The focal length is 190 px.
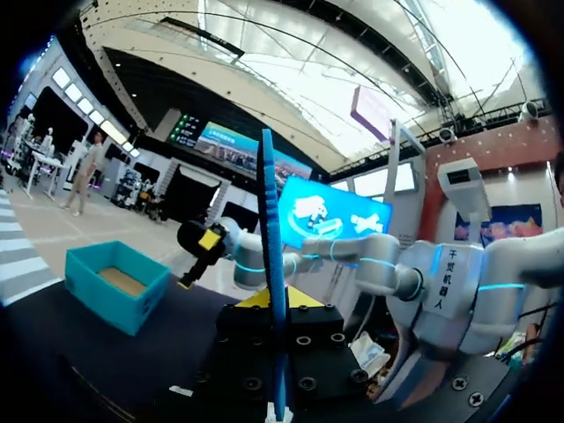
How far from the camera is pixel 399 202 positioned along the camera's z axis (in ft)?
8.873

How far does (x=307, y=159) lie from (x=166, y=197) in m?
5.481

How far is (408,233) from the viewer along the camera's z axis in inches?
93.07

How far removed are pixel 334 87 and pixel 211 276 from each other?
5.328m

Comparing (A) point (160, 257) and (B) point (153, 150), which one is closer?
(A) point (160, 257)

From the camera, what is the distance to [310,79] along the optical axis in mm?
3835

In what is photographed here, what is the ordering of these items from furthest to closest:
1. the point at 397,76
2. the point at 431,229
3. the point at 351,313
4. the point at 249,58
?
the point at 249,58 > the point at 397,76 > the point at 431,229 > the point at 351,313

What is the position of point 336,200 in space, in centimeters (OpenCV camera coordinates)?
(50.9, -14.2, 164.3)

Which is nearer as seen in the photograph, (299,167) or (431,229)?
(431,229)

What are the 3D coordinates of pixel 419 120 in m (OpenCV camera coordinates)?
(3.398, -2.347, 3.166)

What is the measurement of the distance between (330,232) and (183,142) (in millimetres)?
6306

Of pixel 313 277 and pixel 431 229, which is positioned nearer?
pixel 431 229

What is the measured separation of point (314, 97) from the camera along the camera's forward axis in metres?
4.335

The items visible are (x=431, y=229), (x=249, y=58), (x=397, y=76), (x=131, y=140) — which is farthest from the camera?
(x=131, y=140)

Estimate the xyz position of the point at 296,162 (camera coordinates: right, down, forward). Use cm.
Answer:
(59.3, -195.0, 659.6)

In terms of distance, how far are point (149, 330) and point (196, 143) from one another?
668.7 centimetres

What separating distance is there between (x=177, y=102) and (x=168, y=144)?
5.451ft

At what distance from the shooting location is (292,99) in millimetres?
4669

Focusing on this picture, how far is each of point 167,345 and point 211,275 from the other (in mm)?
3560

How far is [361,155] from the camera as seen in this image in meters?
5.450

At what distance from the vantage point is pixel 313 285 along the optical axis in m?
4.210

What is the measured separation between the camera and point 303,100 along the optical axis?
4.543 m

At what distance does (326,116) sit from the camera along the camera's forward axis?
4723mm
